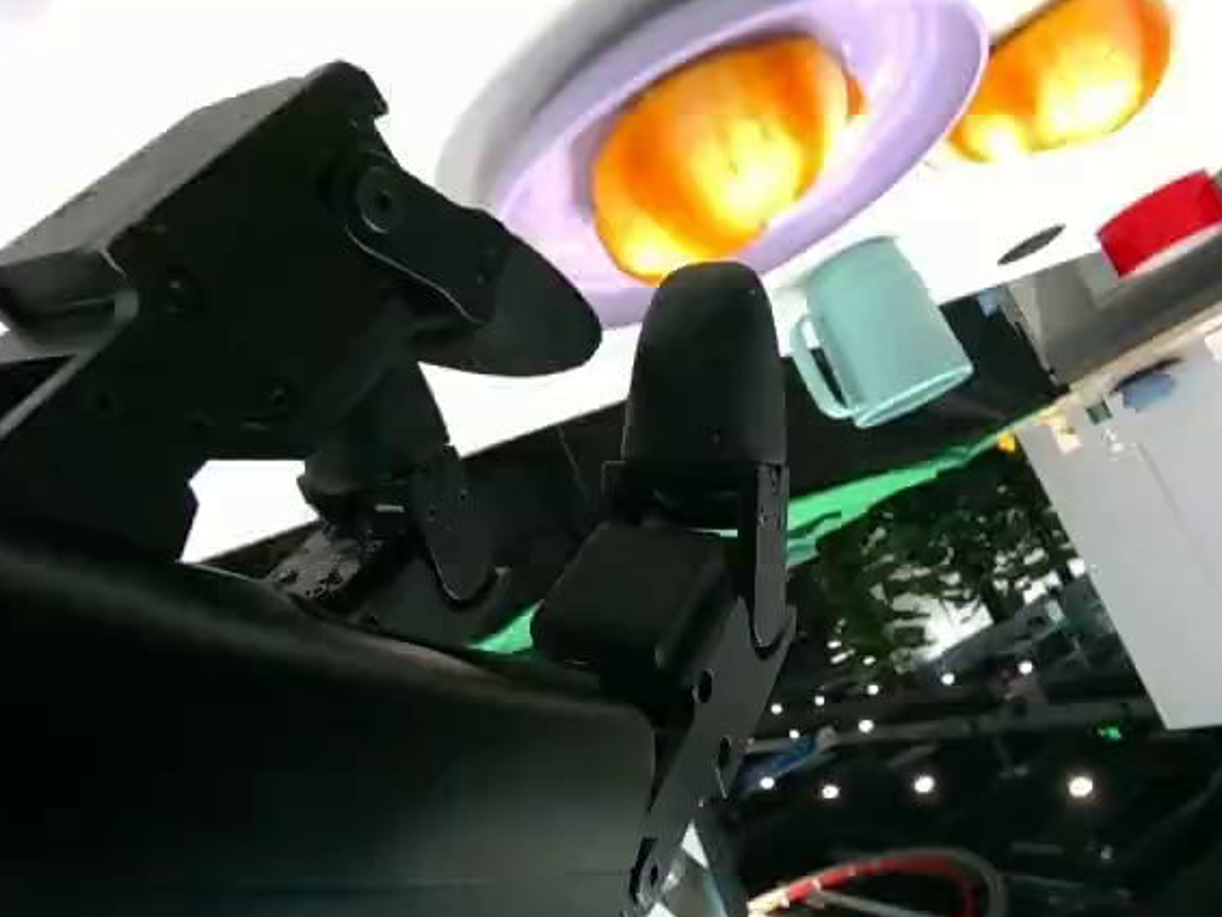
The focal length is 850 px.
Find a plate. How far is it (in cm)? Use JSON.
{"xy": [931, 55], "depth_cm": 30.2}
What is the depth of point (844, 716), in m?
4.617
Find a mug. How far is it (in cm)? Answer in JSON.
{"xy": [885, 334], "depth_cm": 49.5}
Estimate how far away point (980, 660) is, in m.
4.363
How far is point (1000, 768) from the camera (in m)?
4.212
